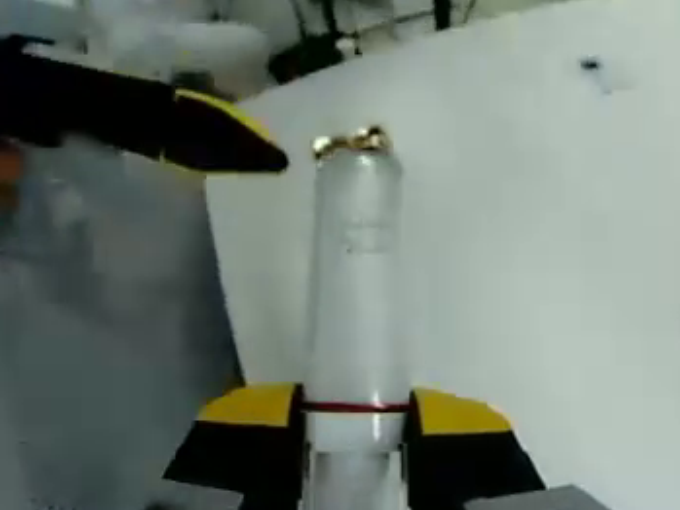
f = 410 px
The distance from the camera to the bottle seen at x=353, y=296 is 11 centimetres.
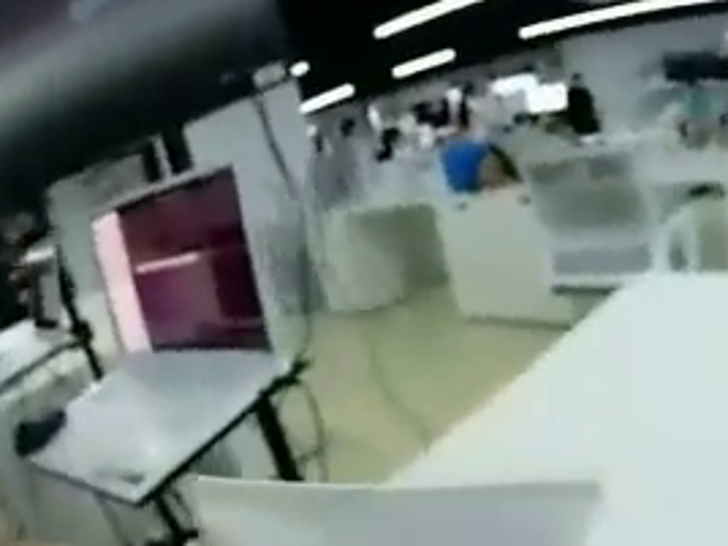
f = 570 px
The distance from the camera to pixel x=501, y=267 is 286 centimetres.
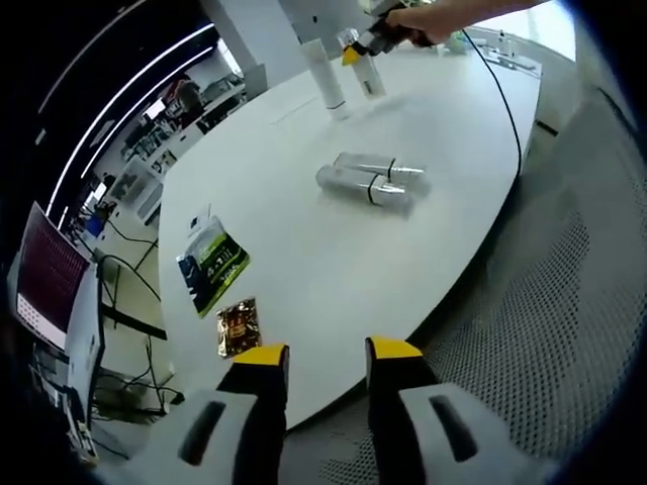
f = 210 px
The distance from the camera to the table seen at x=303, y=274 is 23 centimetres.
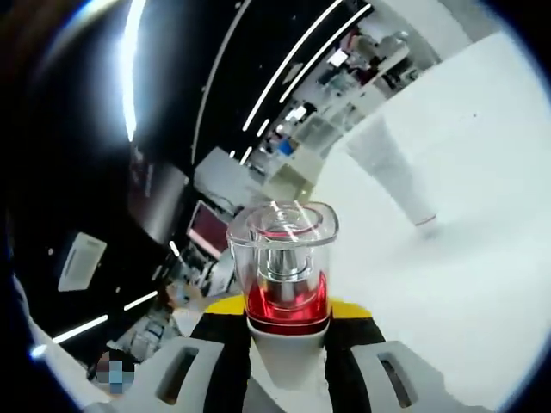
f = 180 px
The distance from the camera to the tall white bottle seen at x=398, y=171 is 19 centimetres.
